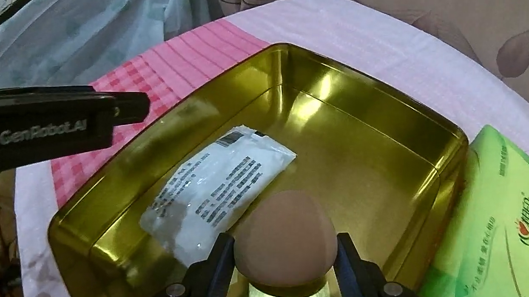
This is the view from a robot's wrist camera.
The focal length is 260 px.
Pick the larger one by real-world size: the white wipes packet or the tan egg-shaped sponge.
the white wipes packet

If a person carried the white wipes packet to the tan egg-shaped sponge, would they be moving it farther from the camera or closer to the camera?
closer

Which way does the white wipes packet have to go in the picture to reach the tan egg-shaped sponge? Up or down?
down

